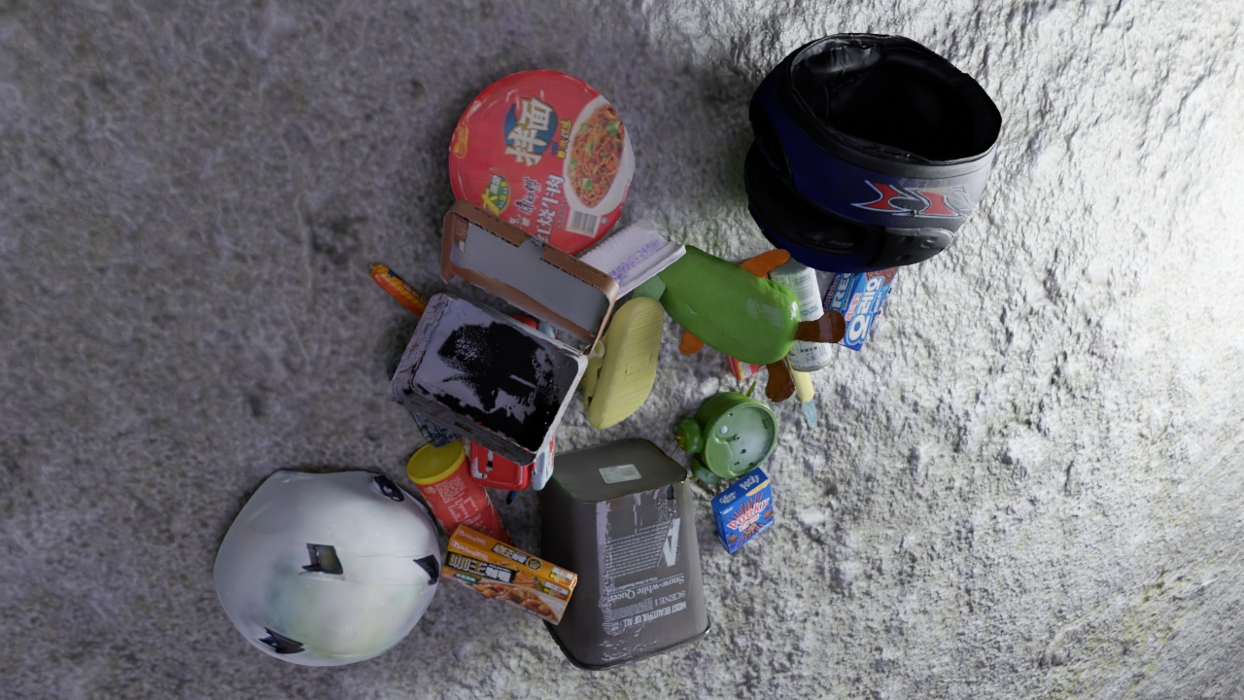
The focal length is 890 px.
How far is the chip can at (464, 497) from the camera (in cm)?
108.9
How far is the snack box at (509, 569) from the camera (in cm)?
104.8
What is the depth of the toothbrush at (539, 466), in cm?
111.9
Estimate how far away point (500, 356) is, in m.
0.849
